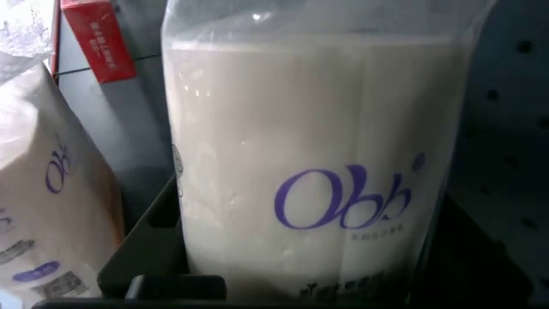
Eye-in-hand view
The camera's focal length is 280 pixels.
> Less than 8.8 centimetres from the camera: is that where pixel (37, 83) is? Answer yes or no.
No.
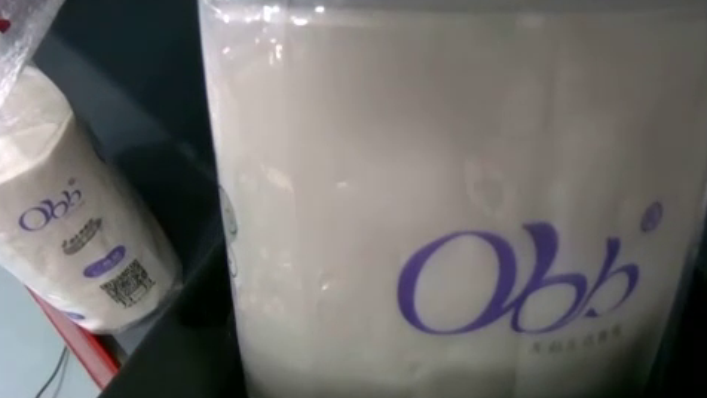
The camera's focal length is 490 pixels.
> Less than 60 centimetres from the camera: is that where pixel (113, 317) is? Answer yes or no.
Yes.
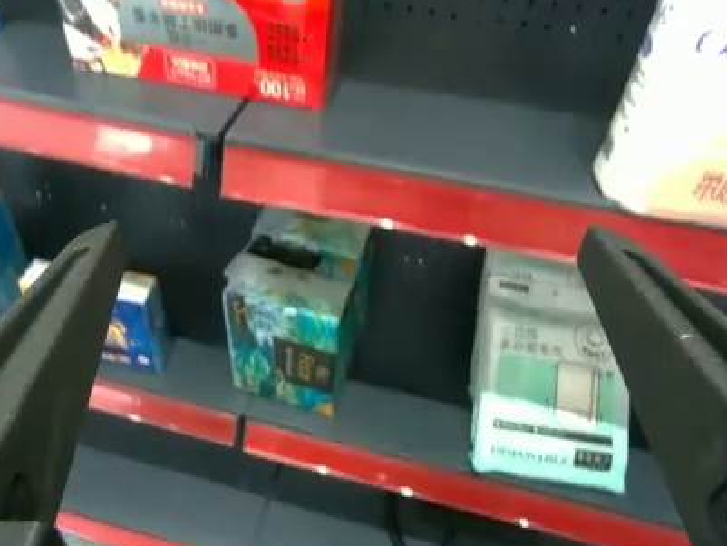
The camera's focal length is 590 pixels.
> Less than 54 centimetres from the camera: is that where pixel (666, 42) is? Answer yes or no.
Yes.
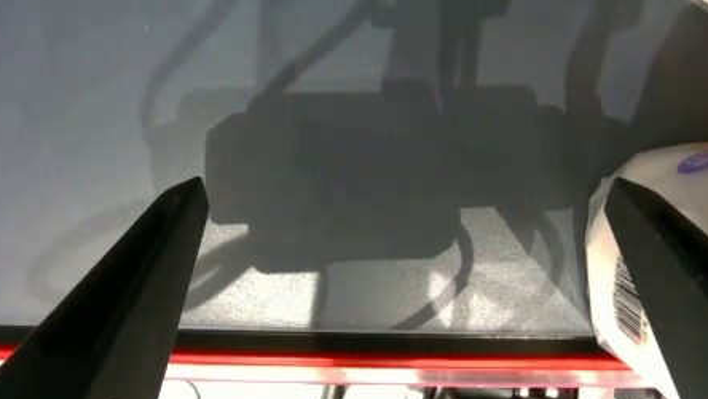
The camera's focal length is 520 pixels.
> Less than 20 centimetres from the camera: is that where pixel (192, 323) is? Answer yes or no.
Yes.
